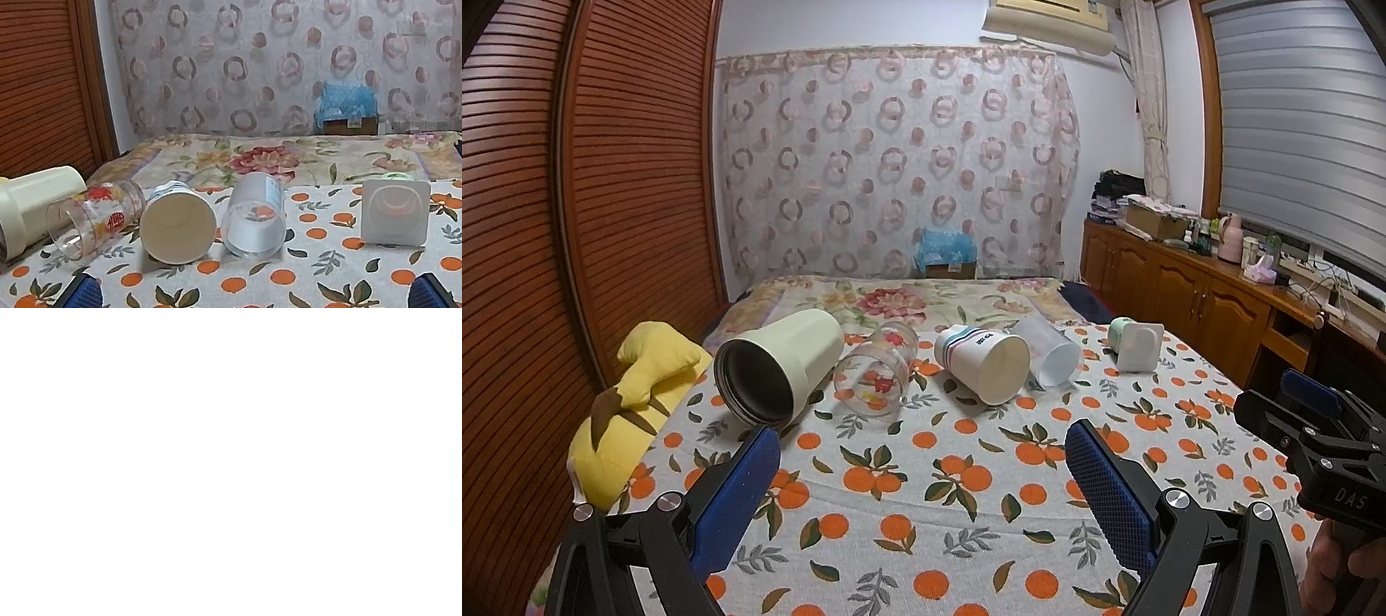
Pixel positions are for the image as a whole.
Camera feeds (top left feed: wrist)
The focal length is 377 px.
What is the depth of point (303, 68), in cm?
216.2
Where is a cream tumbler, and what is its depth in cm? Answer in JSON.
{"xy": [25, 211], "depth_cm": 36.0}
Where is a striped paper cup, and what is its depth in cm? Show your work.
Location: (178, 223)
Endpoints: (144, 211), (213, 240)
Size in the image = √((213 - 144)² + (240 - 211)²) = 75 px
True size ≈ 7.0 cm
Distance = focal length · true size / size in the image = 377 · 7.0 / 75 = 35.2 cm
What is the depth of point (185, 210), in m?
0.33
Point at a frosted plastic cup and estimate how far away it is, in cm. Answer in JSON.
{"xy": [255, 217], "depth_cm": 33.4}
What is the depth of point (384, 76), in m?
2.07
